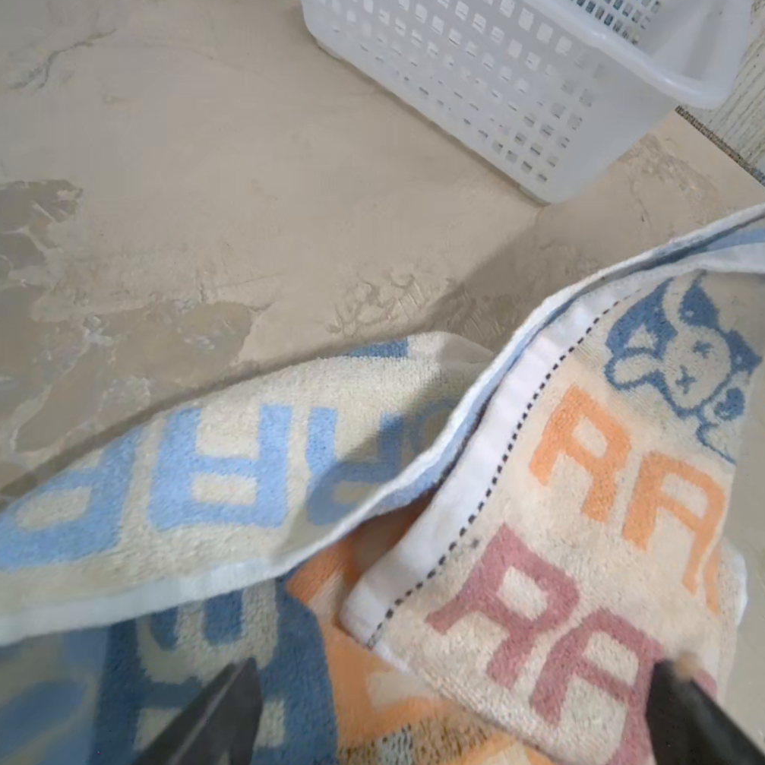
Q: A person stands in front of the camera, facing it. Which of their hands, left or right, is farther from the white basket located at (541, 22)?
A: Right
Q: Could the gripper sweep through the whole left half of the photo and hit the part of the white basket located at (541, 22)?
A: No
